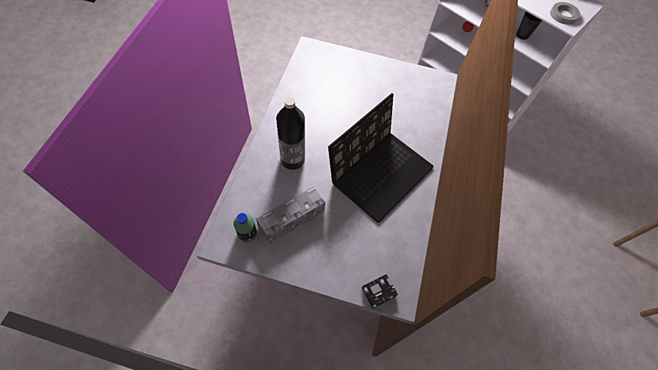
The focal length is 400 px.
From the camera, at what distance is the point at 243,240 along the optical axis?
123.9 cm

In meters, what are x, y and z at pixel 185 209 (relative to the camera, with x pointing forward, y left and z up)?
(1.846, 0.669, -0.115)

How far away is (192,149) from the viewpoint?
68.91 inches

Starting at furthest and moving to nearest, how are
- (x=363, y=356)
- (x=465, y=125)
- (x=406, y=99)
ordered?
1. (x=363, y=356)
2. (x=406, y=99)
3. (x=465, y=125)

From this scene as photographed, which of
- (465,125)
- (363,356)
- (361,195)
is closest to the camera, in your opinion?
(465,125)

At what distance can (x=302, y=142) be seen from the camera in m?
1.28

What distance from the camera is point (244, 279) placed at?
202.0 cm

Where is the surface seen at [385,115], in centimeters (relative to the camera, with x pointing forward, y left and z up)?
(136.6, -19.4, 23.9)

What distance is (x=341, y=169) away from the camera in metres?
1.34

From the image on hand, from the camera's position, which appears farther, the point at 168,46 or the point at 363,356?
the point at 363,356

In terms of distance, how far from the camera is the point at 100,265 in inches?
79.35

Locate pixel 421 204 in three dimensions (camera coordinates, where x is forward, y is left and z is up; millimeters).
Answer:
(1352, -317, -66)

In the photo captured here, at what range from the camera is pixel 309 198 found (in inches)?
49.58

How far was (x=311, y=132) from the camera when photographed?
1.47 m

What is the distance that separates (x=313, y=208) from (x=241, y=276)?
96.4 cm

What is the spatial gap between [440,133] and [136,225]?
1191 mm

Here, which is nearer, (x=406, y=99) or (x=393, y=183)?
(x=393, y=183)

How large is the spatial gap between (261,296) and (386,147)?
1036 mm

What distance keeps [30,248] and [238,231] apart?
1539 millimetres

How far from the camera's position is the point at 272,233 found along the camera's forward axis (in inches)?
47.39

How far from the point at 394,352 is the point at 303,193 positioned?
1.07 m

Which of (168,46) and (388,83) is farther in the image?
(388,83)

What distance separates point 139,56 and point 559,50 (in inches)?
71.30
